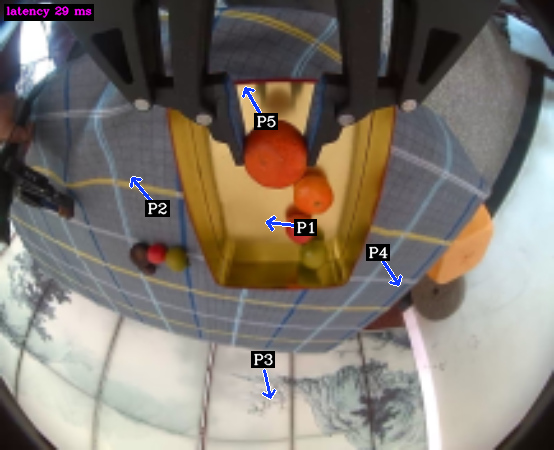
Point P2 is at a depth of 9 inches.
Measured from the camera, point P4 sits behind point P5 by 8 inches.
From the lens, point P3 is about 31 inches away.
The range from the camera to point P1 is 10 inches.
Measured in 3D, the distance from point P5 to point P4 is 16 inches.
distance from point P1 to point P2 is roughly 7 inches
